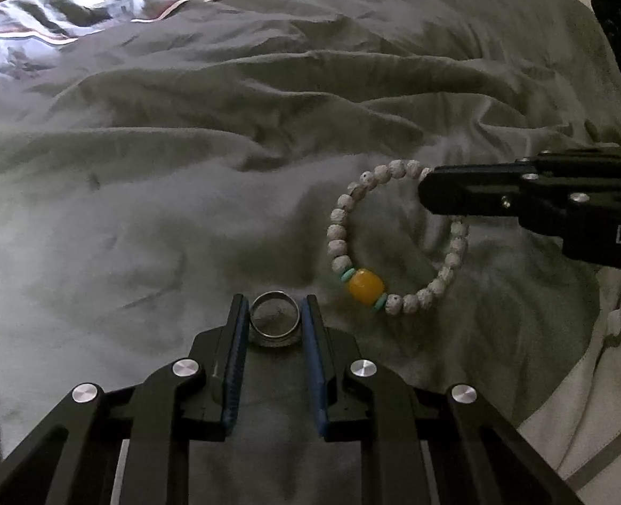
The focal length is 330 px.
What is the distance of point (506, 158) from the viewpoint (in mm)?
190

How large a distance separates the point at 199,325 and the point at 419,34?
33.9cm

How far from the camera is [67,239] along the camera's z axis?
131 millimetres

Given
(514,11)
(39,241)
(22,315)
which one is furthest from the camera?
(514,11)

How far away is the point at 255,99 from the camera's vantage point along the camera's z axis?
0.600 ft

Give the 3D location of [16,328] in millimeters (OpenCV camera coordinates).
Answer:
(-133, 39, 103)

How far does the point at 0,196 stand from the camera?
131mm

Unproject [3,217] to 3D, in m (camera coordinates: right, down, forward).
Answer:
(-0.178, -0.017, 0.128)

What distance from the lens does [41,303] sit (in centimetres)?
11.2

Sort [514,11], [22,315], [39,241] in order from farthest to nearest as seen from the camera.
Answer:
[514,11]
[39,241]
[22,315]

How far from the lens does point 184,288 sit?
0.429 feet

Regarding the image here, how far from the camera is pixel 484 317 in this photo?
0.455 feet

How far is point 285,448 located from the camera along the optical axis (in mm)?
102

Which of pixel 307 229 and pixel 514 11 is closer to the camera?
pixel 307 229

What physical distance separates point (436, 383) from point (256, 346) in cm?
7.6

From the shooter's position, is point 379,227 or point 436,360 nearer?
point 436,360

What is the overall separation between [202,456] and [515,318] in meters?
0.148

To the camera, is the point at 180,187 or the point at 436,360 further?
the point at 180,187

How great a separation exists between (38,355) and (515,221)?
253 mm

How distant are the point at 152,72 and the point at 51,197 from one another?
0.334 feet

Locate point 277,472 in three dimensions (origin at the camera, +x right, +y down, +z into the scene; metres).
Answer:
(-0.009, 0.077, 0.096)

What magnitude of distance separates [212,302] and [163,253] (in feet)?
0.107

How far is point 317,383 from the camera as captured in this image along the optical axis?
8.1 cm
